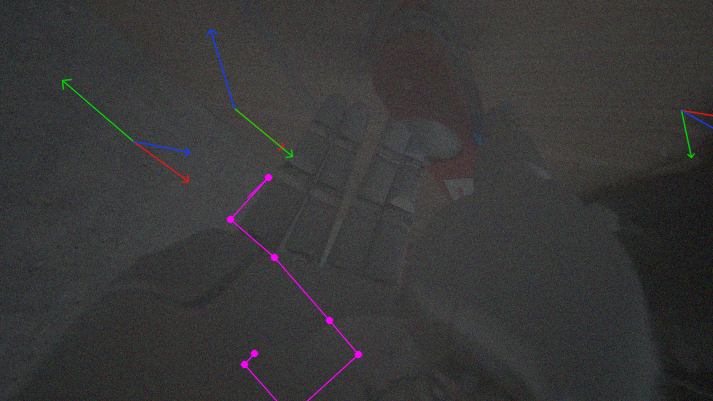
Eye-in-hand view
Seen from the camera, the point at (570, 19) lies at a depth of 0.12 m.
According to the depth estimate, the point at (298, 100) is 0.27 m from the camera.
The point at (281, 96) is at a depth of 0.28 m.
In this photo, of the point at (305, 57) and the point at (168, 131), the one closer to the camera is the point at (305, 57).
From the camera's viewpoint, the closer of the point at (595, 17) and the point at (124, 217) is the point at (595, 17).
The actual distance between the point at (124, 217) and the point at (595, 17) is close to 0.48 m.
